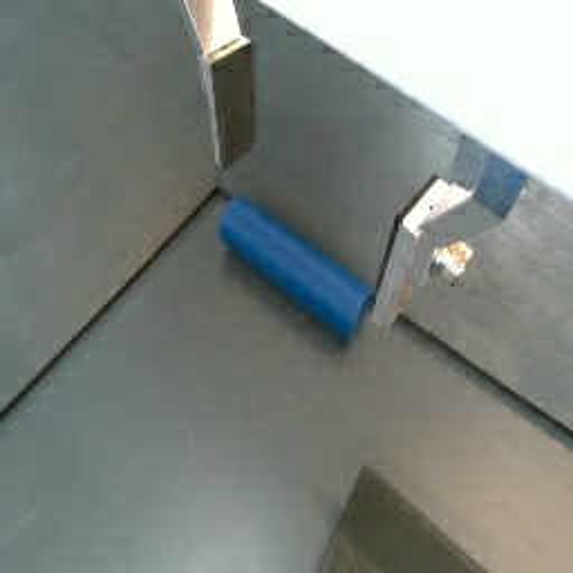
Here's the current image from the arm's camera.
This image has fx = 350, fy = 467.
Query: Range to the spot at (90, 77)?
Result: Roughly 0.319 m.
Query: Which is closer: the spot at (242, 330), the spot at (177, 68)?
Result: the spot at (242, 330)
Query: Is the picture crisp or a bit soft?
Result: A bit soft and grainy
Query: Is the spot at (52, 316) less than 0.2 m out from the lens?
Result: no
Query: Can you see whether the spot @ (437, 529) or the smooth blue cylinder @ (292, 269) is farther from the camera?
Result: The smooth blue cylinder is further away.
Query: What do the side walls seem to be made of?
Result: They seem to be made of dull grey metal.
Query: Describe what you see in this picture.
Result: A blue cylinder lies on a grey surface near a corner where two grey walls meet. Two metal gripper fingers reach in from the top and right, and a bright white panel fills the upper right. A dark, flat-sided shape is partly visible at the bottom edge.
